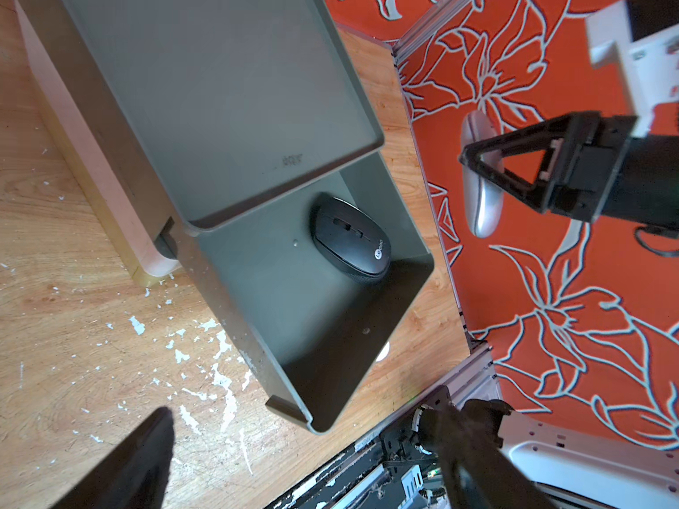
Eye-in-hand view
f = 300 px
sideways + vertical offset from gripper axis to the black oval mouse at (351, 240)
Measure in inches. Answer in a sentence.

To center the black oval mouse at (351, 240) on the tool axis, the gripper moves 1.8 in right and 1.2 in down.

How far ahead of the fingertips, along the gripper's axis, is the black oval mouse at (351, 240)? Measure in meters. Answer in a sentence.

The axial distance from the jaws to the black oval mouse at (351, 240) is 0.195 m.

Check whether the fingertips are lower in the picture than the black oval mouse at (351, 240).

Yes.

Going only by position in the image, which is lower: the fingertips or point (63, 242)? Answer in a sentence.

In the image, the fingertips appear lower than point (63, 242).

